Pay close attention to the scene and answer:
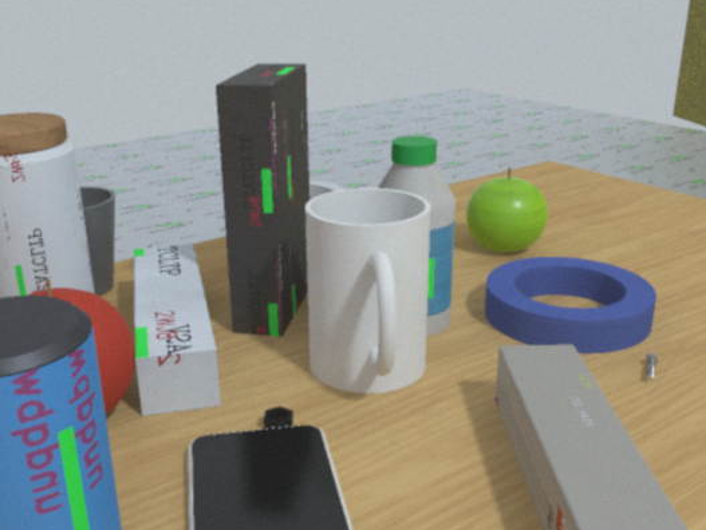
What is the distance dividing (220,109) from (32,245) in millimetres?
153

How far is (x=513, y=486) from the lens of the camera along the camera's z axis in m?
0.406

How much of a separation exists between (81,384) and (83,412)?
0.012 metres

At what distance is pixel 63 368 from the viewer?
0.941 feet

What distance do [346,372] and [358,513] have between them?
0.115 m

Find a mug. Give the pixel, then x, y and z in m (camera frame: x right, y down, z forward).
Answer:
(354, 292), at (0.001, 0.016, 0.465)

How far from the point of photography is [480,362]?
0.526 metres

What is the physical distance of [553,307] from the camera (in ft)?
1.794

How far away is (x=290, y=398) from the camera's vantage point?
48.3cm

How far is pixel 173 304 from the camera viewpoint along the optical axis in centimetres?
51.5

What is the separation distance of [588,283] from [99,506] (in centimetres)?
41.4

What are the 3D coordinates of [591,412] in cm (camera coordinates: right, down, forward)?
(11.6, 7.2, 40.0)

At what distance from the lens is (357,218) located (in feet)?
1.713

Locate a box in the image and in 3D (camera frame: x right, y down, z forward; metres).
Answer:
(265,194), at (-0.057, -0.046, 0.521)

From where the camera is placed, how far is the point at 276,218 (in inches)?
20.71

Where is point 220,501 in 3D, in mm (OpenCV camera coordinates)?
(-63, 113, 380)
